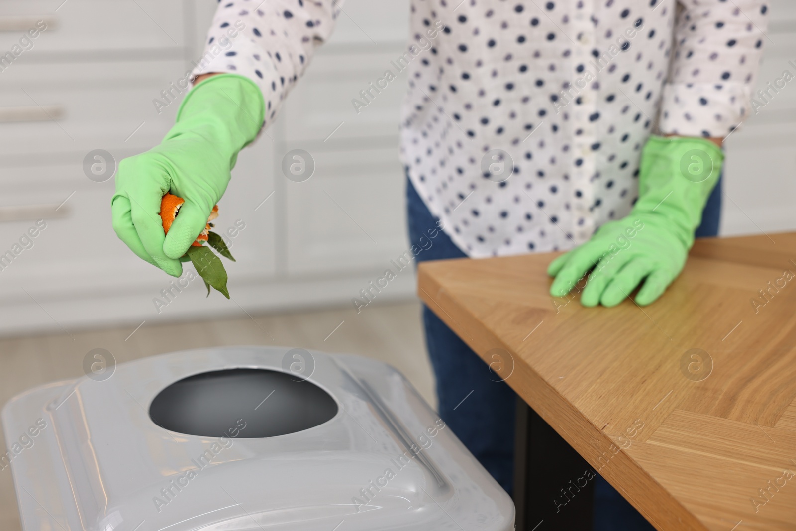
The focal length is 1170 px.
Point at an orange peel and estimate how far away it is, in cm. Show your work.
Location: (174, 209)
Endpoints: (160, 203), (209, 231)
Size in the image = √((209 − 160)² + (231 − 203)²) = 56 px
Actual size ≈ 5.7 cm
Depth = focal length × actual size / size in the image = 1170 × 5.7 / 56 = 119.1 cm
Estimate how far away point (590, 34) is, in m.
1.45
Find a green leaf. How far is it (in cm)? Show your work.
Location: (209, 267)
Endpoints: (193, 246), (229, 298)
Size in the image = √((229 − 193)² + (298 − 246)²) = 63 px
Actual size ≈ 6.3 cm
Depth = focal length × actual size / size in the image = 1170 × 6.3 / 63 = 117.0 cm
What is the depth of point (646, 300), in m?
1.25
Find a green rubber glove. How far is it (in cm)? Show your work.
Location: (185, 168)
Endpoints: (133, 251), (246, 77)
Size in the image = √((246 − 133)² + (251 − 77)²) = 207 px
Actual size ≈ 21.5 cm
Depth = focal length × actual size / size in the image = 1170 × 21.5 / 207 = 121.5 cm
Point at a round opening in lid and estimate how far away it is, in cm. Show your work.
Location: (243, 403)
Endpoints: (150, 405), (335, 402)
Size in the image = √((335 − 150)² + (405 − 402)²) = 185 px
Actual size ≈ 18.1 cm
Depth = focal length × actual size / size in the image = 1170 × 18.1 / 185 = 114.5 cm
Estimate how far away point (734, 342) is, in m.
1.16
